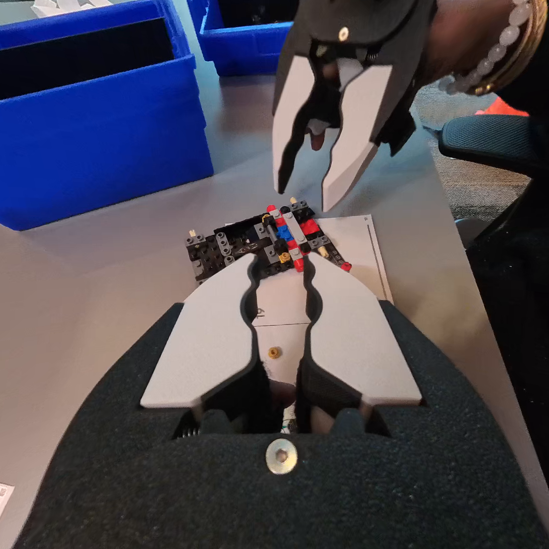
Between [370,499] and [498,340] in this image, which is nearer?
[370,499]

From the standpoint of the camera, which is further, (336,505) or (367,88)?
(367,88)

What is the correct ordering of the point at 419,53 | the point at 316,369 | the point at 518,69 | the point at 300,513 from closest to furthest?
the point at 300,513, the point at 316,369, the point at 419,53, the point at 518,69

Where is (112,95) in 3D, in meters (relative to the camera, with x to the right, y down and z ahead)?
(-0.105, -0.116, 0.174)

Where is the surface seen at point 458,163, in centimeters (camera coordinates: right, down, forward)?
(85.3, -51.0, 118.4)

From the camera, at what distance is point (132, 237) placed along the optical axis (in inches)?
9.29

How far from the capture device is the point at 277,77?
195mm

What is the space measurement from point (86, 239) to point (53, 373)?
113 millimetres

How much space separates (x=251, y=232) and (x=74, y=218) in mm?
173

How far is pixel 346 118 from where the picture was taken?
170mm

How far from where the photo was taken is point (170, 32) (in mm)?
259

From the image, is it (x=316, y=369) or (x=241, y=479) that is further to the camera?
(x=316, y=369)

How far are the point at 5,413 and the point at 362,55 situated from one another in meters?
0.318

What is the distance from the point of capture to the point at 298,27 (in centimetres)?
18.0

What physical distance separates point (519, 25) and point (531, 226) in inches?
7.56

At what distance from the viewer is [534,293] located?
0.202 m

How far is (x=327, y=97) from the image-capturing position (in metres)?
0.197

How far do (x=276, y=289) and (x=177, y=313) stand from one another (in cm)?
11.4

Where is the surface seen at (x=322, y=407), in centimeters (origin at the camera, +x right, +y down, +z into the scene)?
(1.4, 3.8, 7.5)

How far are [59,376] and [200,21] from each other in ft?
1.257

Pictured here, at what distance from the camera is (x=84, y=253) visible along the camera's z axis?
23.1cm

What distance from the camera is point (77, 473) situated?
2.07 inches

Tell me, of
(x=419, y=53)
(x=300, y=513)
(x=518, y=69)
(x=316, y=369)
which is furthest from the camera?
(x=518, y=69)
